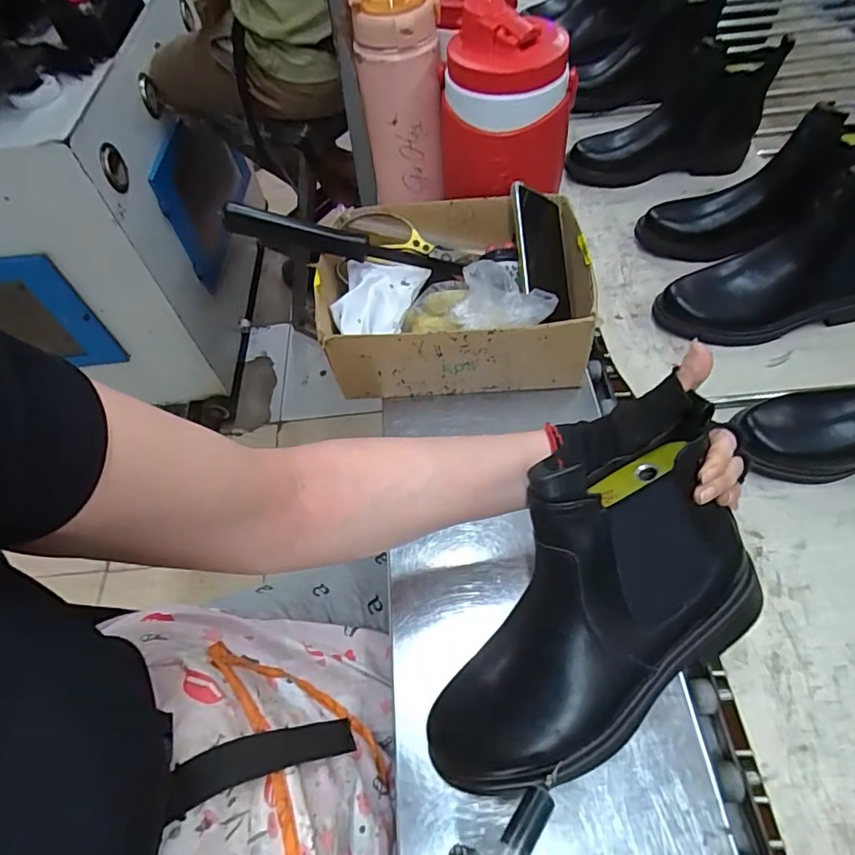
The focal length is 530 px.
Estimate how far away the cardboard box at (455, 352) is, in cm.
59.0
